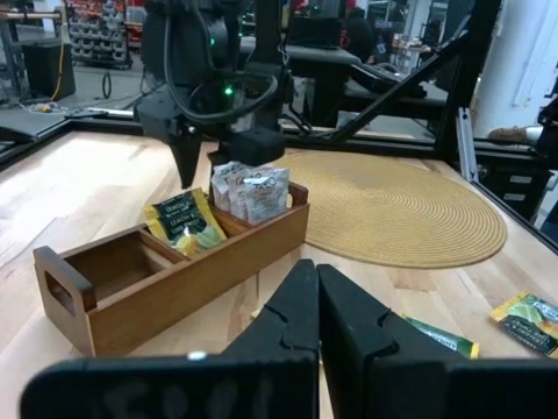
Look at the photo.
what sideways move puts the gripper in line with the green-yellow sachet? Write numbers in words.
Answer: Left: ten centimetres
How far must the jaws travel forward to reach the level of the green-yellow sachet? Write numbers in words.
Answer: Twenty-three centimetres
